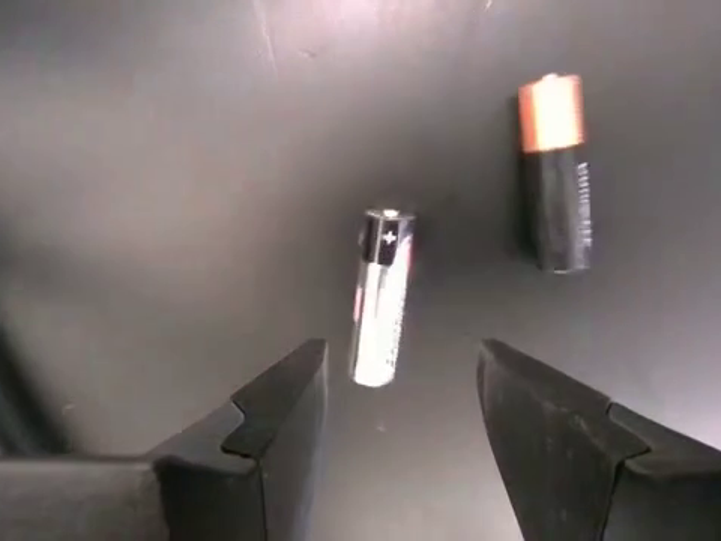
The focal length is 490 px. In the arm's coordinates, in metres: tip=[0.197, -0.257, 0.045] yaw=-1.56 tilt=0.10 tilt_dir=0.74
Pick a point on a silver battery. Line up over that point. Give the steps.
Silver battery: pixel (380, 298)
Going straight down, the gripper lands at: (397, 293)
Gap right in the picture ≈ -0.005 m
Gap up in the picture ≈ -0.002 m
Picture right, in the arm's axes = (cos(yaw), sin(yaw)) = (cos(-1.56), sin(-1.56)) = (0.011, -1.000)
Picture up, in the arm's axes = (-sin(yaw), cos(yaw)) = (1.000, 0.011)
Move = gap right · picture right + gap up · picture up = -0.005 · (0.011, -1.000) + (-0.002) · (1.000, 0.011) = (-0.002, 0.005) m
Target = tip + move = (0.197, -0.257) + (-0.002, 0.005) = (0.195, -0.252) m
Distance to move = √((-0.002)² + 0.005²) = 0.005 m
Lined up already (within 0.02 m)? 0.005 < 0.02, so yes
